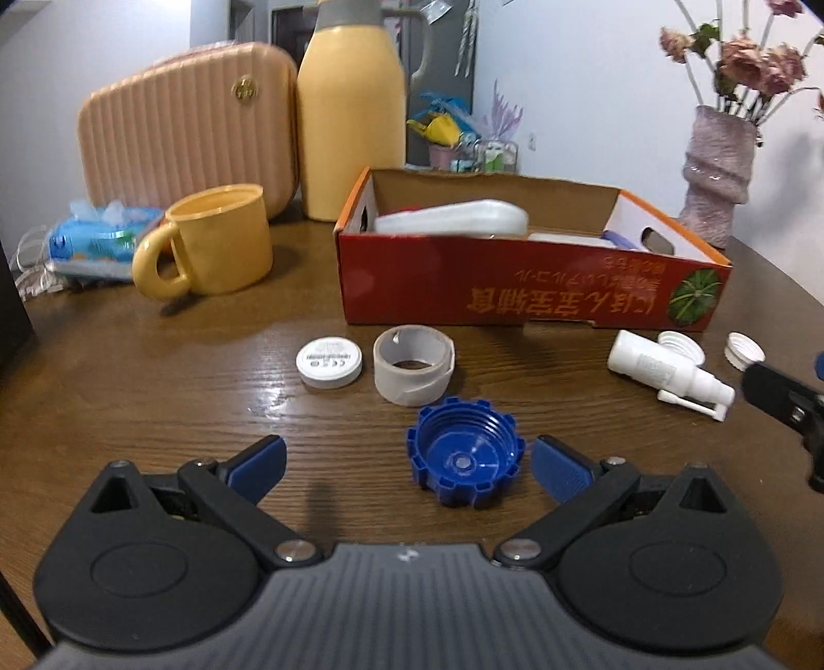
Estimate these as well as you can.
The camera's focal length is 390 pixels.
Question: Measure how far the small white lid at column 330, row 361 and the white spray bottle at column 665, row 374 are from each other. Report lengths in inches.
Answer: 8.3 in

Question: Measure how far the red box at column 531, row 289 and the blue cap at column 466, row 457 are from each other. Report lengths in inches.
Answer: 5.2 in

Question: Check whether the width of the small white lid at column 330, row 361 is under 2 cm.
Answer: No

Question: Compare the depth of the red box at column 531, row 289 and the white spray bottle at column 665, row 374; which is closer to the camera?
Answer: The nearer one is the white spray bottle.

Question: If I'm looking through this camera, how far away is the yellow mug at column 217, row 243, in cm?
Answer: Depth: 28.4 cm.

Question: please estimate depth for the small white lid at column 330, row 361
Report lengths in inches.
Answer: It's 8.9 in away.

